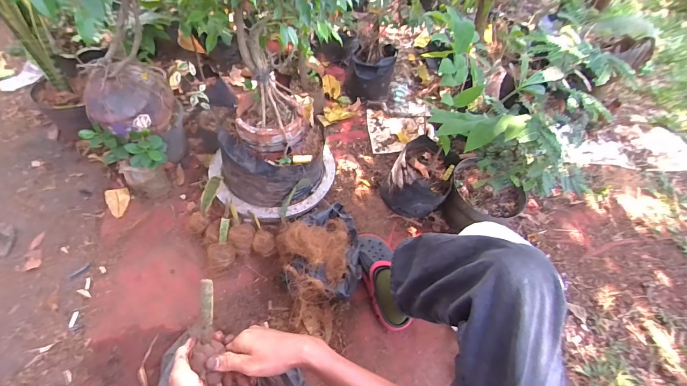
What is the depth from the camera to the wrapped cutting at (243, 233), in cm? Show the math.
Edges: (232, 204), (245, 255)
Real span parallel to the image plane: about 15.1 cm
Span in the image = sqrt((245 - 232)^2 + (255 - 204)^2) = 53 px
Focal length: about 340 px
Distance = focal length * real span / span in the image = 340 * 15.1 / 53 = 96.9 cm
